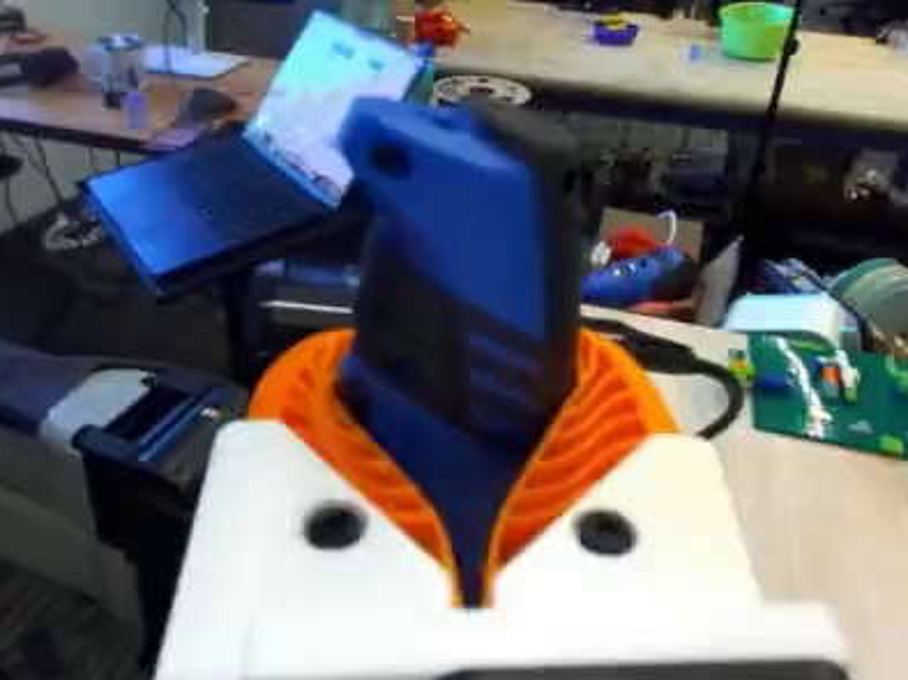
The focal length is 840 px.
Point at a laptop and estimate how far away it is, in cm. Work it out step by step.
Location: (199, 204)
Edge pixels: (129, 256), (407, 51)
Size in the image = √((407 - 129)² + (256 - 51)²) = 345 px
True size ≈ 43.5 cm
Distance from the camera = focal length × true size / size in the image = 840 × 43.5 / 345 = 105.9 cm
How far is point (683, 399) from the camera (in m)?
0.760
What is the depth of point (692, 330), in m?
0.881
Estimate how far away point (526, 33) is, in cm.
280.7
